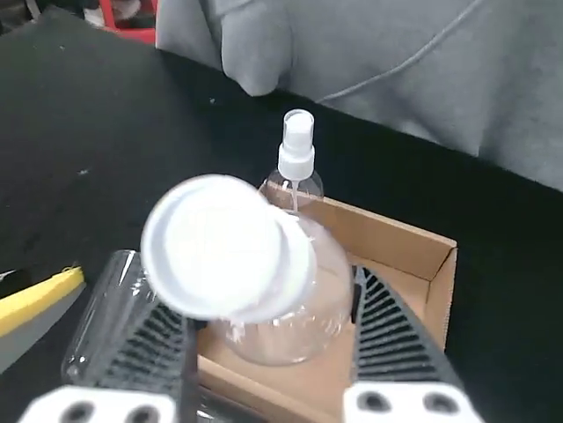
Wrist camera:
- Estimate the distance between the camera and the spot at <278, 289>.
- Depth: 7.8 cm.
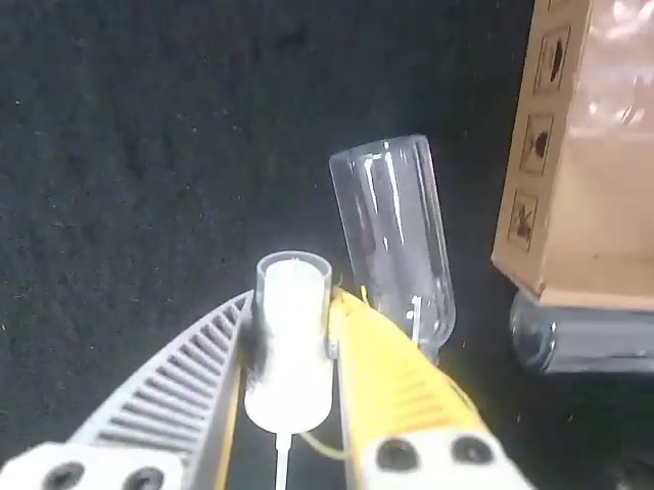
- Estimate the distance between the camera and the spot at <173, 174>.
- Depth: 23.7 cm.
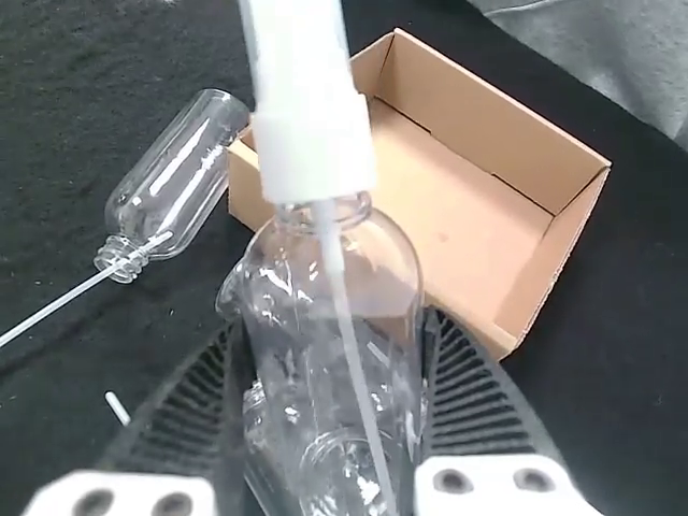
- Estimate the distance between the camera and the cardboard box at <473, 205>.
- Depth: 31.3 cm.
